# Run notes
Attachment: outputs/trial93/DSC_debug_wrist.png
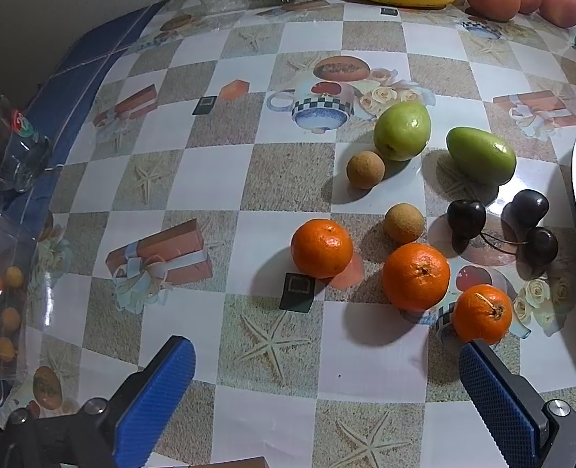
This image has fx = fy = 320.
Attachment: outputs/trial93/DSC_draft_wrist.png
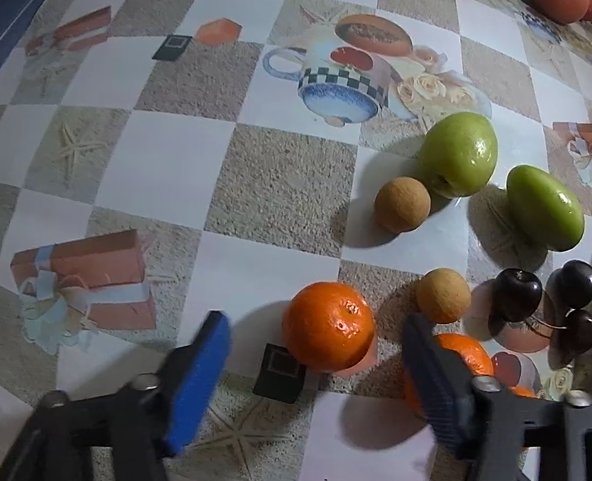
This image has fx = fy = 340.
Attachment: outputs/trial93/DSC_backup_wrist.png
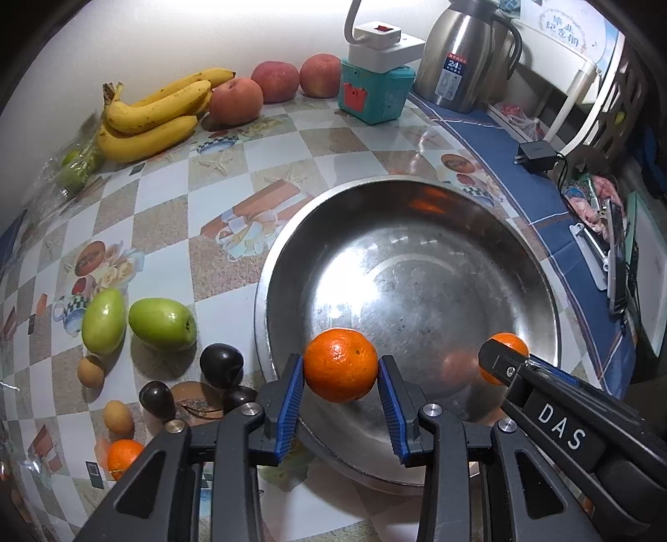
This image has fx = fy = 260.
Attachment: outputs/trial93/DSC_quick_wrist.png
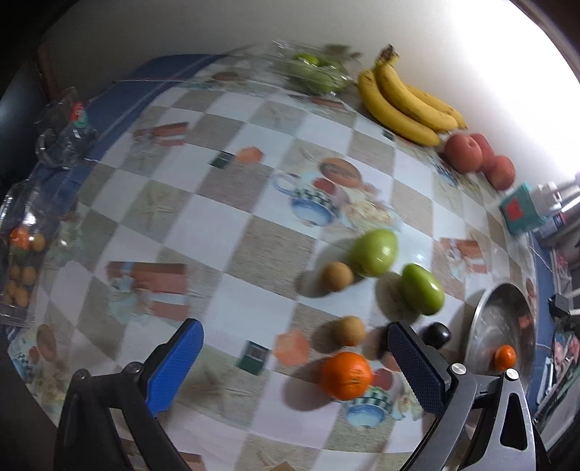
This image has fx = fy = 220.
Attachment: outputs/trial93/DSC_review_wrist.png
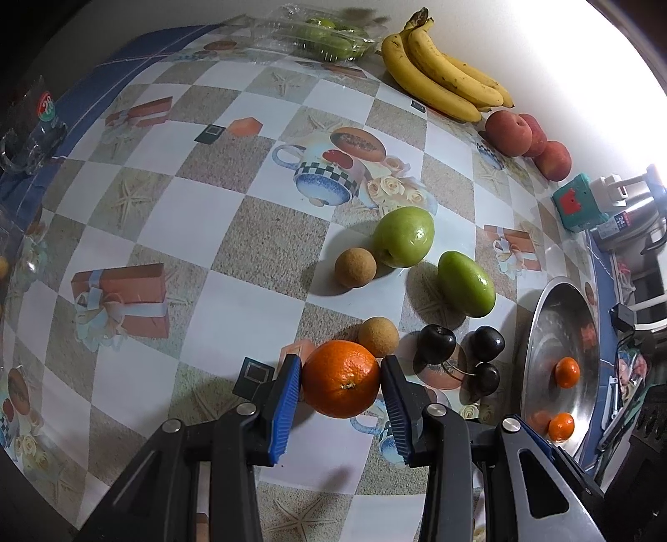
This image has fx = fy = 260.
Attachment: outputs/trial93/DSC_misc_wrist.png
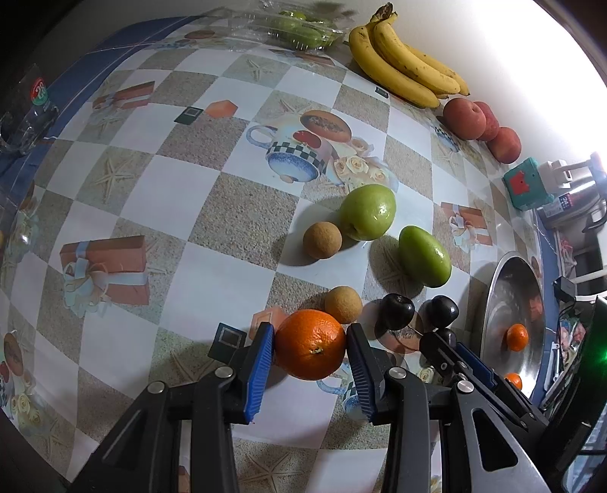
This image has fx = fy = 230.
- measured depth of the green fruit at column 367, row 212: 5.9 in
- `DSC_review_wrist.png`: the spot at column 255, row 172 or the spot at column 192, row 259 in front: The spot at column 192, row 259
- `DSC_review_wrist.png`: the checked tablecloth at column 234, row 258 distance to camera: 6.2 in
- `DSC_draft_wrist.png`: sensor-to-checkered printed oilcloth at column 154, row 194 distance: 6.3 in
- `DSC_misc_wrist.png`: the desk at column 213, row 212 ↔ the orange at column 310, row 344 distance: 4.5 in
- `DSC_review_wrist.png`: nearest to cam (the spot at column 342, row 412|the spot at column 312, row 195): The spot at column 342, row 412
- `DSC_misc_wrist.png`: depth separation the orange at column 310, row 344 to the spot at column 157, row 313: 0.8 in
